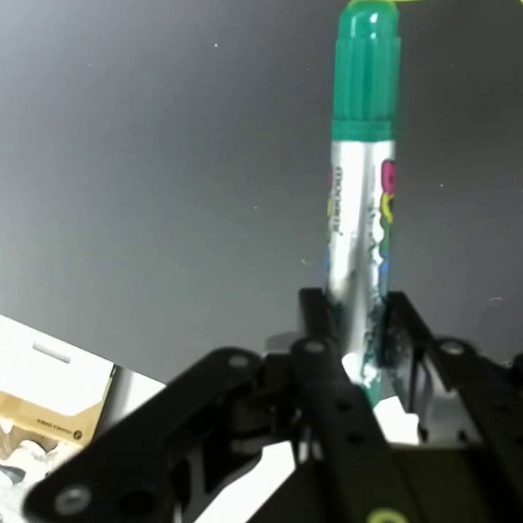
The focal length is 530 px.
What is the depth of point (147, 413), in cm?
10.2
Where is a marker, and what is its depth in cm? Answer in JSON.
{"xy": [368, 24], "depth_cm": 13.9}
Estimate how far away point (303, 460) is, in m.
0.10
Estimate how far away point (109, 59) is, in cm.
27.3
